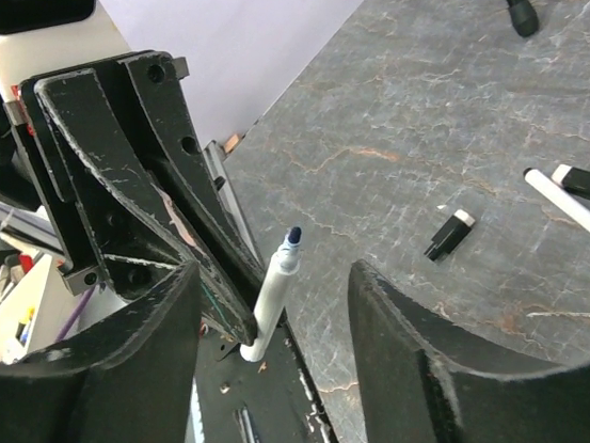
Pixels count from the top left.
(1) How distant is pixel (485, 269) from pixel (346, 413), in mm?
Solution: 135 millimetres
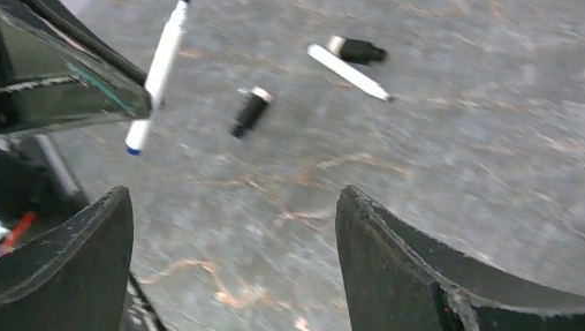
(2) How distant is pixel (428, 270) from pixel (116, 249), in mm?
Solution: 74 millimetres
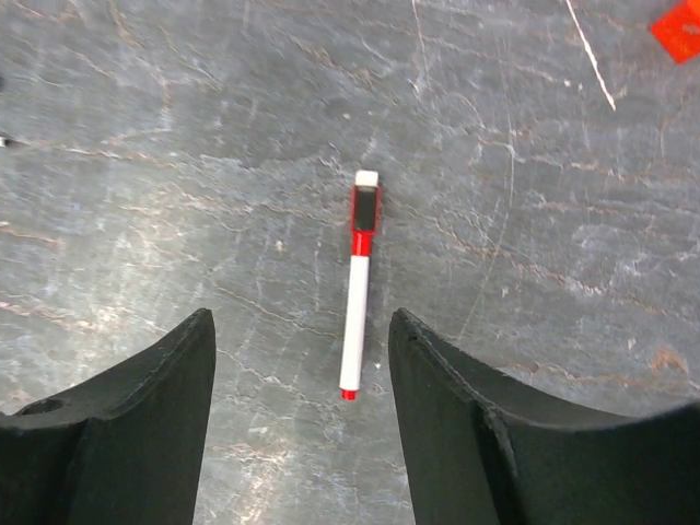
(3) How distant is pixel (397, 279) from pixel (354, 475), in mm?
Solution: 104 millimetres
